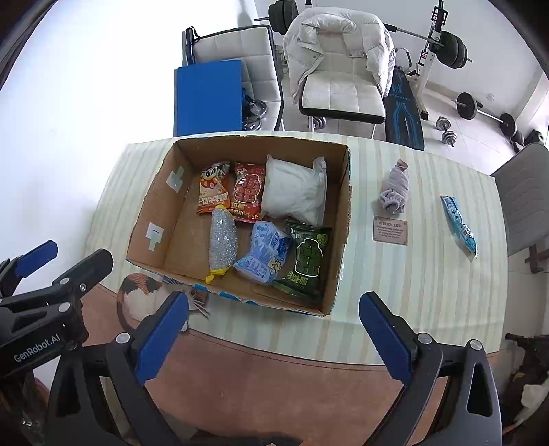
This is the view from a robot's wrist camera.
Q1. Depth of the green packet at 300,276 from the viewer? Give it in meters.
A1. I'd estimate 0.293 meters.

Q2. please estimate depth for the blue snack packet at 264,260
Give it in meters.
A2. Approximately 0.320 meters.

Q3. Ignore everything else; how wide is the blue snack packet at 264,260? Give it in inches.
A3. That'd be about 2.3 inches.

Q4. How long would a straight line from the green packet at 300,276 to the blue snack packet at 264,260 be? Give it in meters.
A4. They're about 0.062 meters apart.

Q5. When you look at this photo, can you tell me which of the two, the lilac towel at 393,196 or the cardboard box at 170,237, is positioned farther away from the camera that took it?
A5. The more distant is the cardboard box.

